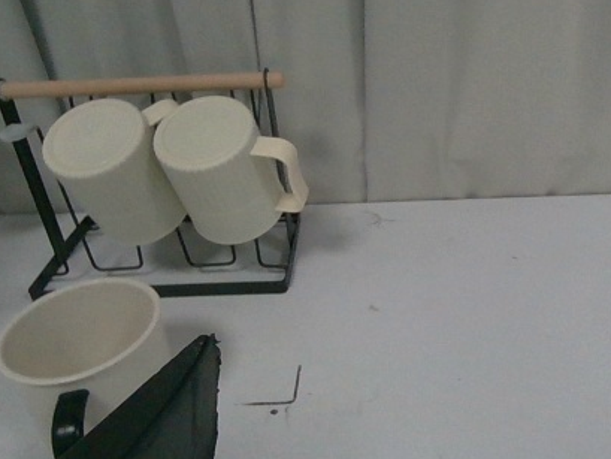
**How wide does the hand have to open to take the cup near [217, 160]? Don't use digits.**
Eight centimetres

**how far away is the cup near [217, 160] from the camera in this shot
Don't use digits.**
Forty-two centimetres

